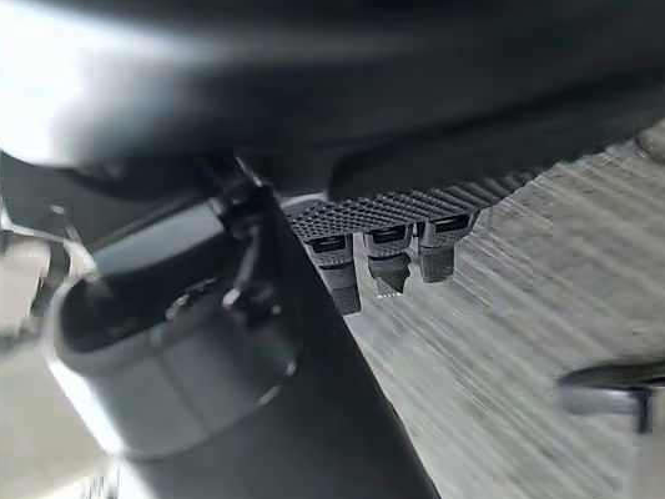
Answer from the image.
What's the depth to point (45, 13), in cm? Around 4.1 centimetres.
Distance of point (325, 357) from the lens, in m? Around 0.065 metres.
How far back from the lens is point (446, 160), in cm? Around 7.0 centimetres.
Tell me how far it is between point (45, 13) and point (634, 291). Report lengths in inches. Around 26.8 inches.
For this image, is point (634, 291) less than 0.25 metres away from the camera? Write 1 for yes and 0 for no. 0
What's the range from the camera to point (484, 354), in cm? Around 67.0 centimetres.
